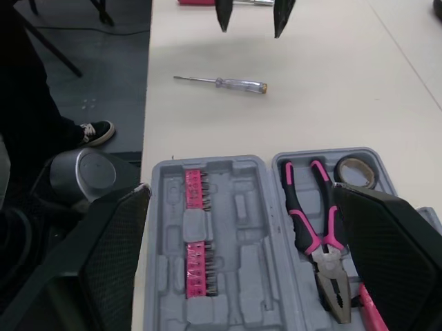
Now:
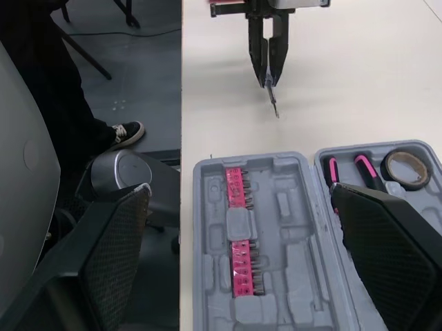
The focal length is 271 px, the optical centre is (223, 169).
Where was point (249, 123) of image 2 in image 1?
[212, 126]
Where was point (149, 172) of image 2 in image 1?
[113, 171]
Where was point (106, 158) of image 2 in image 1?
[66, 156]
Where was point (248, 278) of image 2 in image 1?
[201, 279]
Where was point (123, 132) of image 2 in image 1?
[92, 132]
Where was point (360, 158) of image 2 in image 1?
[315, 163]
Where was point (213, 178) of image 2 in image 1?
[173, 179]
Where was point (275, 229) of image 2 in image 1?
[231, 230]
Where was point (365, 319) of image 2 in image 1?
[311, 317]
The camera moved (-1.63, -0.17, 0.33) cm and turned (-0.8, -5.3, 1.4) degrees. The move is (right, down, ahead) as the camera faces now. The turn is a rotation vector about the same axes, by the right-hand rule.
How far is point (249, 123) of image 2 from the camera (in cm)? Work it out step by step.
Match in image 1: (212, 126)
Lens distortion: small
Corrected for the turn = (212, 126) rotated by (0.8, 5.3, -1.4) degrees = (236, 122)
Disparity in x = 236 - 249 = -13 px
Pixels from centre = 236 - 223 = 13 px
Depth = (focal length · move right - pixels from centre · move ahead) / disparity = (271 · (-1.63) - 13 · 0.33) / (-13) = (-441.73 - 4.29) / (-13) = -446.02 / (-13) = 34.3 cm
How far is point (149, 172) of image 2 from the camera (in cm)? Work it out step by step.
Match in image 1: (113, 171)
Lens distortion: small
Corrected for the turn = (113, 171) rotated by (0.8, 5.3, -1.4) degrees = (141, 170)
Disparity in x = 141 - 149 = -8 px, too small to triangulate
Depth by eye ≈ 41.6 cm
